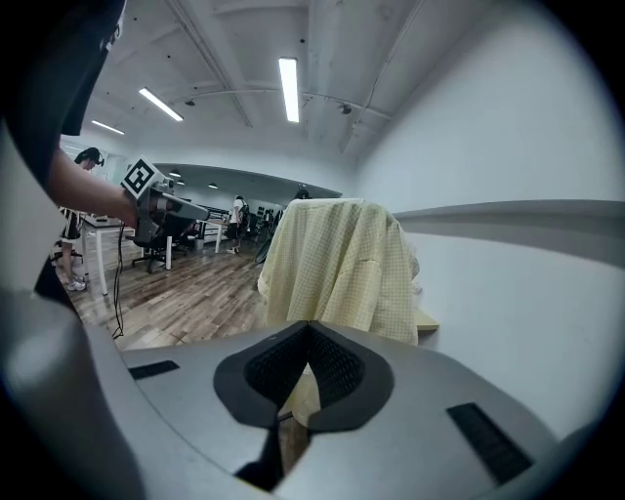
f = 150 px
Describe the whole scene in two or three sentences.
A wide-angle view from a grey gripper shows a pale yellow checked cloth or garment draped over something in a bright indoor room. On the left, a person's arm is next to a device carrying a black-and-white square marker. Behind them are wood-look flooring, white tables and a few people under ceiling lights.
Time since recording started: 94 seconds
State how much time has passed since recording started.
94 seconds
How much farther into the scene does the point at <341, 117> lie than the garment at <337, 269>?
About 6.5 ft.
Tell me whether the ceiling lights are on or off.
The ceiling lights are on.
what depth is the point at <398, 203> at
About 4.5 ft.
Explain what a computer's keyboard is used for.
A keyboard is used to type text and enter commands into a computer.
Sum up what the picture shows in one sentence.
A gripper faces a pale yellow checked cloth draped over an object in a white-walled workspace, with people and tables in the background.
